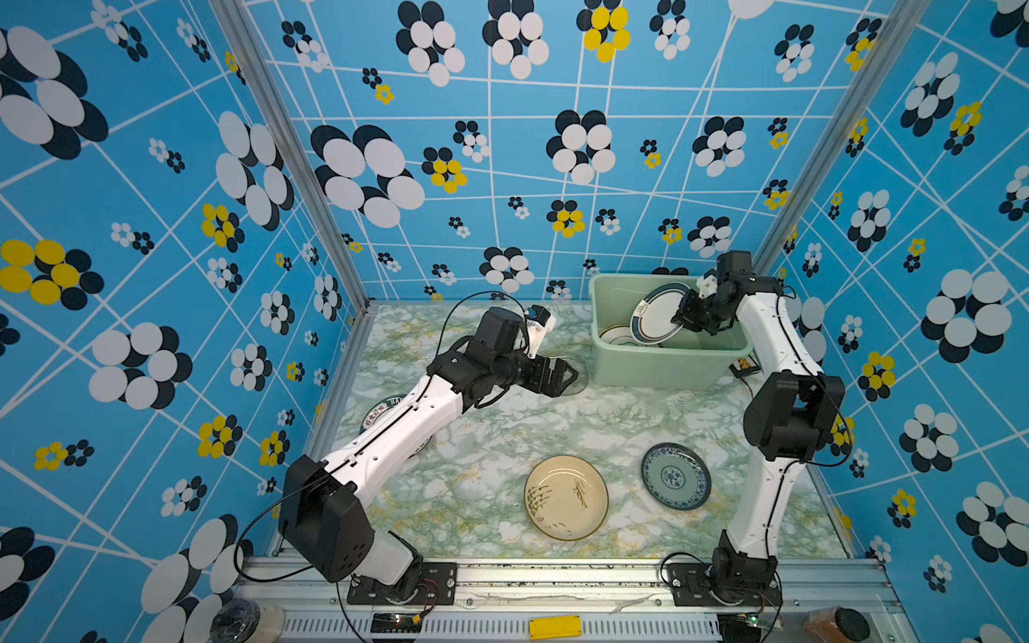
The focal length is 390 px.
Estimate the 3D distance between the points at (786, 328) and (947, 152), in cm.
41.2
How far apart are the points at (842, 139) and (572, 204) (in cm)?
59.2
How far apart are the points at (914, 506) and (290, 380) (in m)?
1.281
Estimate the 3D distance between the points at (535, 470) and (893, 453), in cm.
68.7
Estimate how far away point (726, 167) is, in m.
0.940
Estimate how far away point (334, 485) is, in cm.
43.9
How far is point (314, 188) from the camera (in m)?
0.950
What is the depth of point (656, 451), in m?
0.913
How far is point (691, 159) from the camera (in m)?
0.928
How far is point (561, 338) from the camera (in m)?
1.142
